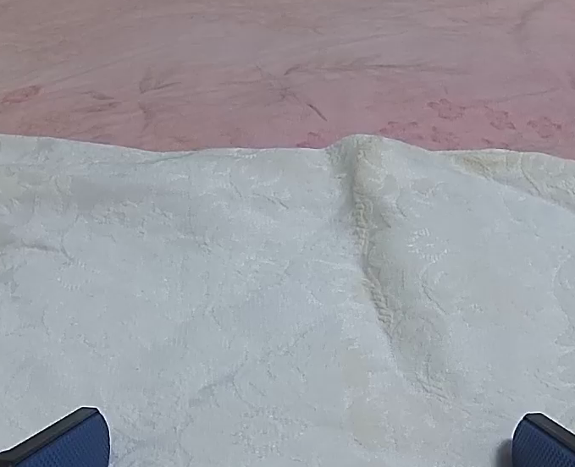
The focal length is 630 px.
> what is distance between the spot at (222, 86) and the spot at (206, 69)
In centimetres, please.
3.0
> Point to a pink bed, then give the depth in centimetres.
(294, 43), 42.2 centimeters
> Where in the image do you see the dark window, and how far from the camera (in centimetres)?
no dark window visible
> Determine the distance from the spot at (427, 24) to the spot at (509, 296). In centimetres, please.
34.1
